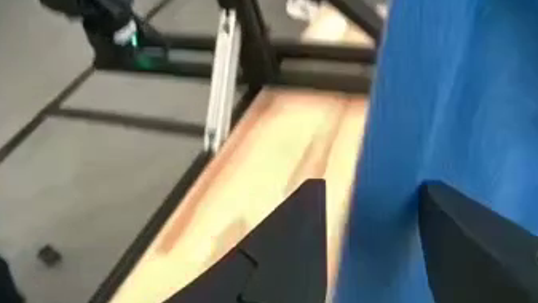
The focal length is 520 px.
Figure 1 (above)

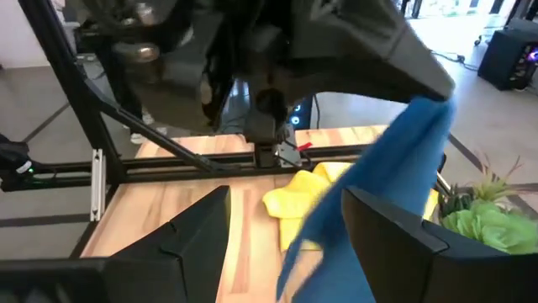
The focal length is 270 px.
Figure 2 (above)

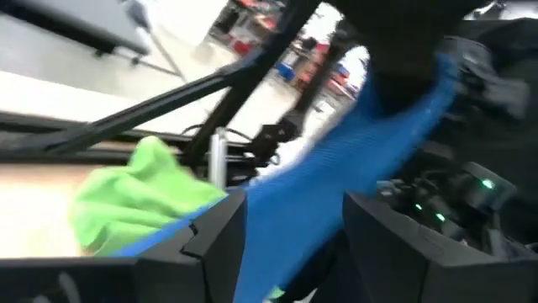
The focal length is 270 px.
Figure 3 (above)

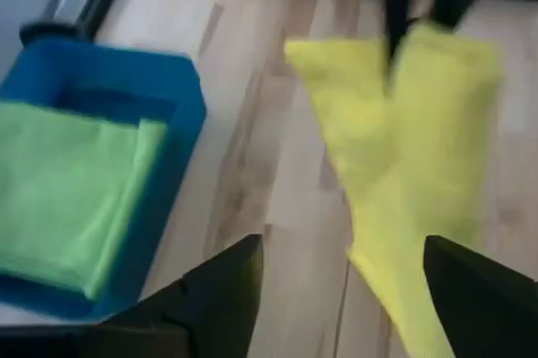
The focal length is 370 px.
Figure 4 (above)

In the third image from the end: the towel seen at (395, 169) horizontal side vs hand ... Right.
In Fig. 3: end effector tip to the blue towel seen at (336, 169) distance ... 6 cm.
